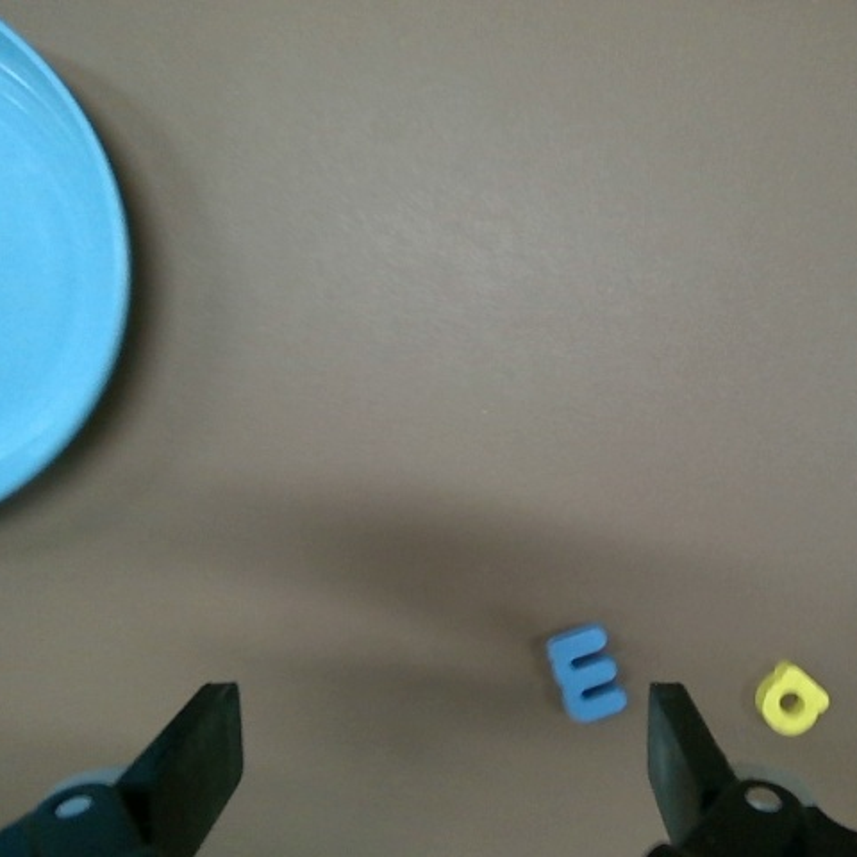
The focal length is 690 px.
Q: How far must you still advance to be level with the blue plate at pixel (2, 270), in millimeters?
A: About 101 millimeters
Q: Where does the blue plate at pixel (2, 270) sit laterally compared with the fingertips, in millimeters?
A: 171 millimeters to the left
Q: Please tell me how far I should go up or down in the gripper frame to center on the blue plate at pixel (2, 270). Measure in millimeters.
A: 116 millimeters up
